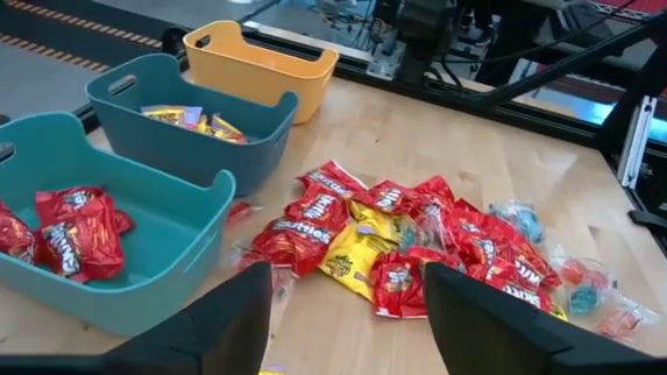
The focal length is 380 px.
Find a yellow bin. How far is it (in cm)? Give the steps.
Pixel: (240, 69)
Opposite edges: (185, 37), (325, 90)
Size in the image = sqrt((325 - 185)^2 + (90 - 37)^2) = 150 px
Physical size: about 20.9 cm
Distance from the camera = focal length * physical size / size in the image = 380 * 20.9 / 150 = 52.9 cm
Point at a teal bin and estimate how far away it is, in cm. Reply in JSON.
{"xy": [123, 303], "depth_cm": 22.9}
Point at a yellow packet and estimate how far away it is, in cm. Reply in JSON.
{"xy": [356, 248], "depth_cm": 36.8}
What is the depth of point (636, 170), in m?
0.603
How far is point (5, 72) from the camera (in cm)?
207.5
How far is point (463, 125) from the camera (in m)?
0.648
